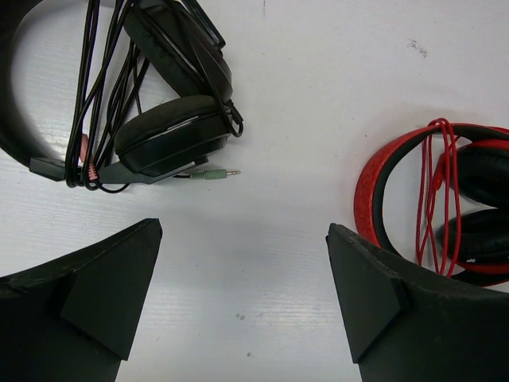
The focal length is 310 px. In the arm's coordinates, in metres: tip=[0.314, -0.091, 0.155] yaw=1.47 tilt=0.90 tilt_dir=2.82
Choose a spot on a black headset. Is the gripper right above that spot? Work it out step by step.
Black headset: at (172, 138)
Going straight down, the gripper lands at: (206, 209)
Error right in the image ≈ -0.032 m
Error up in the image ≈ 0.052 m
Image right, in the arm's axes = (cos(yaw), sin(yaw)) = (cos(1.47), sin(1.47)) = (0.101, 0.995)
Image up, in the arm's axes = (-sin(yaw), cos(yaw)) = (-0.995, 0.101)
Move = error right · image right + error up · image up = -0.032 · (0.101, 0.995) + 0.052 · (-0.995, 0.101) = (-0.055, -0.027) m
Goal = tip + move = (0.314, -0.091) + (-0.055, -0.027) = (0.259, -0.118) m
Length of the move = √((-0.055)² + (-0.027)²) = 0.061 m
Lined up (within 0.02 m)? 0.061 ≥ 0.02, so no
